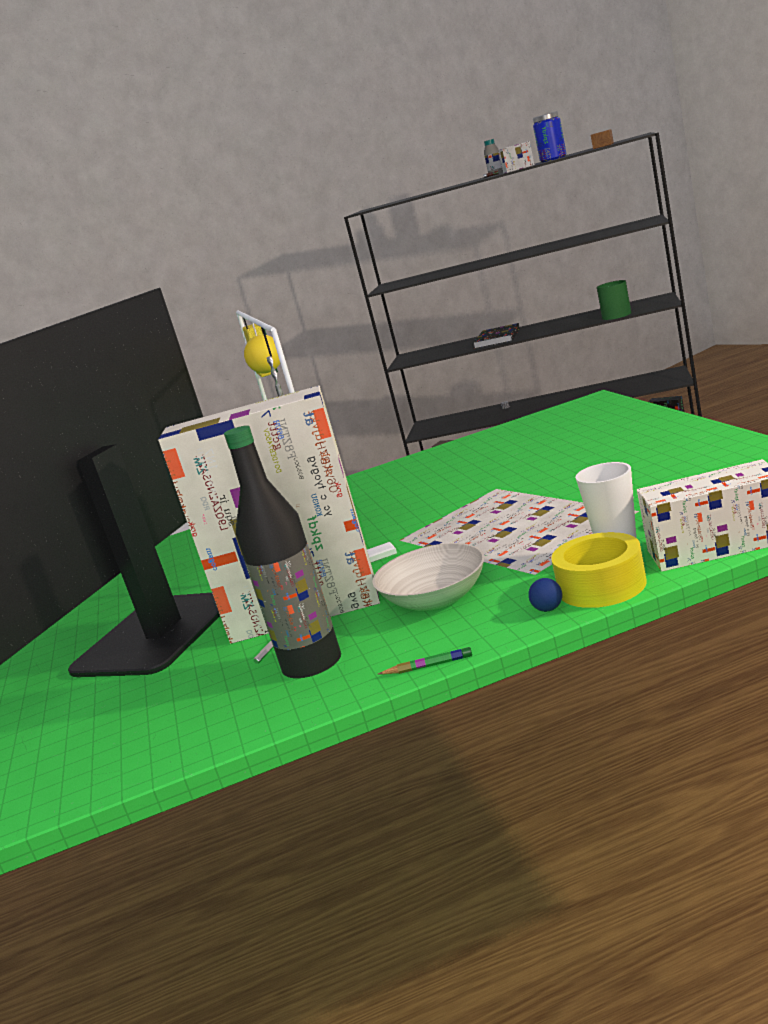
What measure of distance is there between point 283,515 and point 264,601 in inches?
4.19

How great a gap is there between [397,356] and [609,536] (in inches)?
78.16

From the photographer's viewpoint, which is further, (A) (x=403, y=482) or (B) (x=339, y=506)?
(A) (x=403, y=482)

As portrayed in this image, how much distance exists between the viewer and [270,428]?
1.172 metres

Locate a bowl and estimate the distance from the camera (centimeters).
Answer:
(430,576), 127.1 centimeters

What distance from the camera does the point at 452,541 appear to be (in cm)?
139.6

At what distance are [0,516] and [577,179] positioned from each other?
373.8 centimetres

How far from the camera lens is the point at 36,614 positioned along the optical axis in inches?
45.33

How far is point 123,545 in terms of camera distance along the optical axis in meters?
1.270

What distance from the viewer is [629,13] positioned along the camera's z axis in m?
4.304

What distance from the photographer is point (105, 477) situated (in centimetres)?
124.8

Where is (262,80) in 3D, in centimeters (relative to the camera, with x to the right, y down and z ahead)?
(-43.5, -154.5, 337.3)

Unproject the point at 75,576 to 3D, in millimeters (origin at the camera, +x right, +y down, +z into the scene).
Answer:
(-398, 83, 1217)

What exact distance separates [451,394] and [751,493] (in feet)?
9.777

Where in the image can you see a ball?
(260, 354)

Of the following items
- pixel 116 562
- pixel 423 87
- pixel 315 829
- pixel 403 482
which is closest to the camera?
pixel 116 562

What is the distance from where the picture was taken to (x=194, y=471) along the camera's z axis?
1182 mm

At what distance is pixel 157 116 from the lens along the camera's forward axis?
3184 mm
